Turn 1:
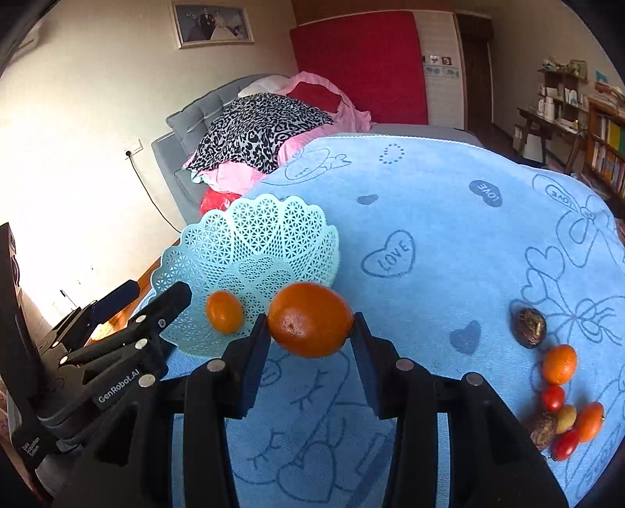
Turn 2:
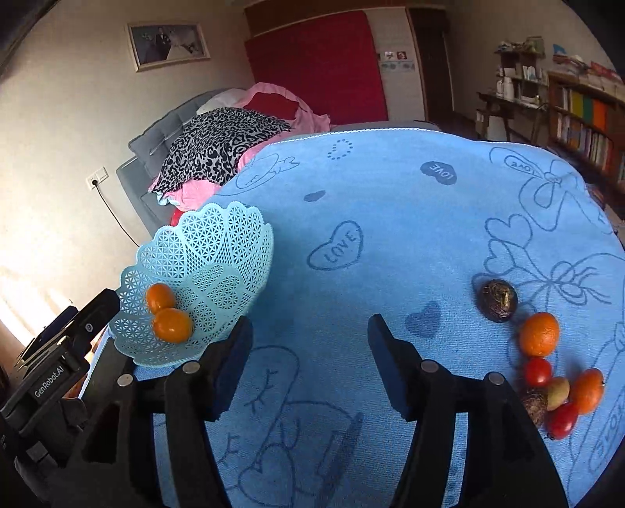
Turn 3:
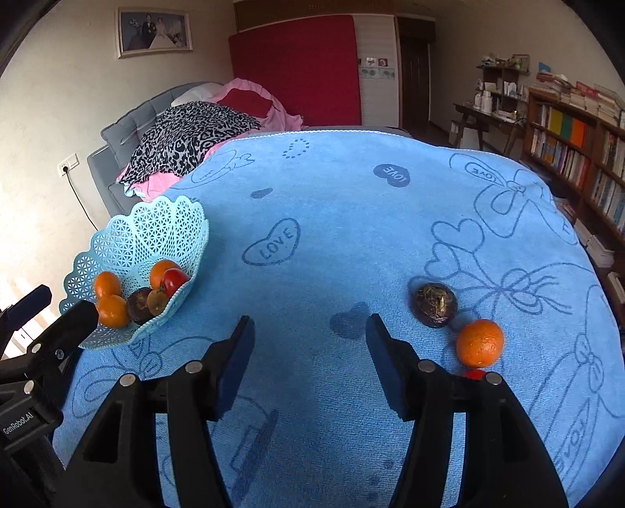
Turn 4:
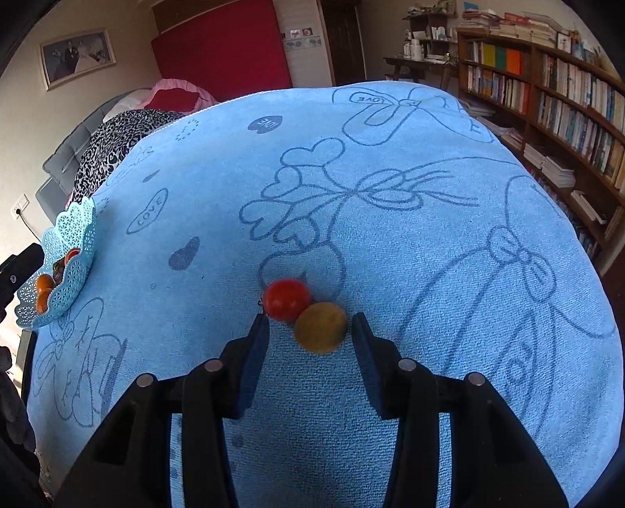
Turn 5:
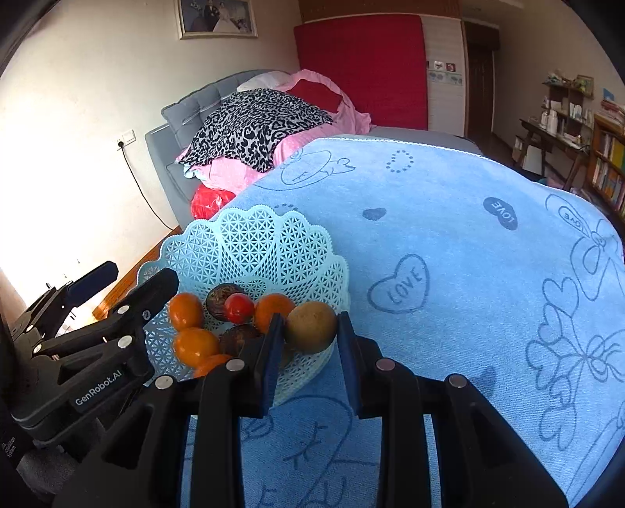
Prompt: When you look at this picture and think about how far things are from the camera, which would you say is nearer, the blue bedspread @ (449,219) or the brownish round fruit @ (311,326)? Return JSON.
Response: {"answer": "brownish round fruit"}

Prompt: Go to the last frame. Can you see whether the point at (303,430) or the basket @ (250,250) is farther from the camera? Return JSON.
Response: {"answer": "basket @ (250,250)"}

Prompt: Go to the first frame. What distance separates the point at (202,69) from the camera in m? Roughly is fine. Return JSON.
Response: {"answer_m": 1.50}

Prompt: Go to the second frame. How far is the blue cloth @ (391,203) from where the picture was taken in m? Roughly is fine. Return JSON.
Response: {"answer_m": 0.31}

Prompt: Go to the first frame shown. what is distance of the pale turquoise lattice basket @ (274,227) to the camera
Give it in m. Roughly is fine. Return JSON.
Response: {"answer_m": 0.31}

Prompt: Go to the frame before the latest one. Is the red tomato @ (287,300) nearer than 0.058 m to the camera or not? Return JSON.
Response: {"answer": false}

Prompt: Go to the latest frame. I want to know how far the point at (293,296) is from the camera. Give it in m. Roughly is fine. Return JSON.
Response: {"answer_m": 0.23}

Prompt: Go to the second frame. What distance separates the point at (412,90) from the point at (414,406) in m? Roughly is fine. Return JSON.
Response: {"answer_m": 3.84}

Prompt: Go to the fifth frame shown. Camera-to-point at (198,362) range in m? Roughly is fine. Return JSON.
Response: {"answer_m": 0.17}

